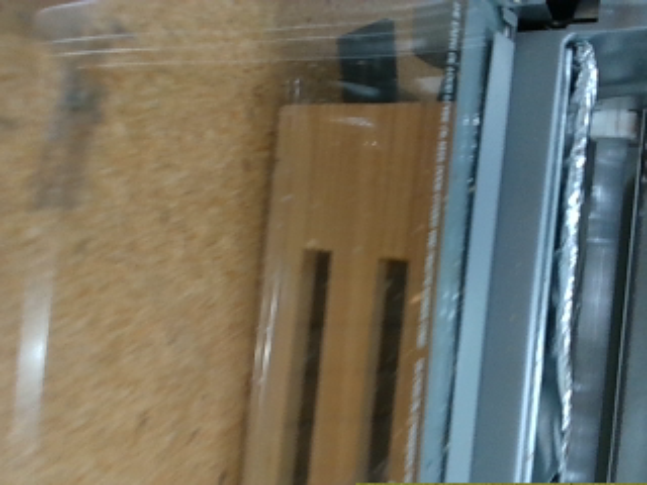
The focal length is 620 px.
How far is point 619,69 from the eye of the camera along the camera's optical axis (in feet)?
0.610

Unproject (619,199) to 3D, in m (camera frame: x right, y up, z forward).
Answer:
(0.117, 0.017, 0.255)

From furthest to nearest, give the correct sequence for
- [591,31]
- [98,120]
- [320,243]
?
[320,243], [591,31], [98,120]

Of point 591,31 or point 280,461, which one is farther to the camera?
point 280,461

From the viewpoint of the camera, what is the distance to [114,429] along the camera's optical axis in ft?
0.489

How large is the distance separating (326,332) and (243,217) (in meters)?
0.042

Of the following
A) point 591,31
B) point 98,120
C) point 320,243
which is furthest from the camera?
point 320,243

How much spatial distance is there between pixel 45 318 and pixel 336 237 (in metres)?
0.082

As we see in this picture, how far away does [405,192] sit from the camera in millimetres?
172

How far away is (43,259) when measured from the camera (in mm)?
128

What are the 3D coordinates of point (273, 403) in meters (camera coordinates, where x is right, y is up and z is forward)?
(-0.018, -0.050, 0.191)

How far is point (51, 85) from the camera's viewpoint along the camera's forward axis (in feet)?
0.411

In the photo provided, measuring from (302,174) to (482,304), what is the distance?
0.066 m

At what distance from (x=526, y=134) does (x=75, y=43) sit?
109 mm

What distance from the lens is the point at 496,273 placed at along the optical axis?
0.530 ft

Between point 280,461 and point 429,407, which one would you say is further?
point 280,461

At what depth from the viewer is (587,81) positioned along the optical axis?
0.530 feet

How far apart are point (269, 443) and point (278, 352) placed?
0.028m

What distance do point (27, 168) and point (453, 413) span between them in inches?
4.40

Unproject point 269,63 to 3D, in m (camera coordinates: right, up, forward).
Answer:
(-0.019, 0.053, 0.186)

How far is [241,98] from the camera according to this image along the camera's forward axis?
0.578 ft

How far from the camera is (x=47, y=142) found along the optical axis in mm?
126

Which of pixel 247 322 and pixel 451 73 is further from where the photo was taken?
pixel 247 322
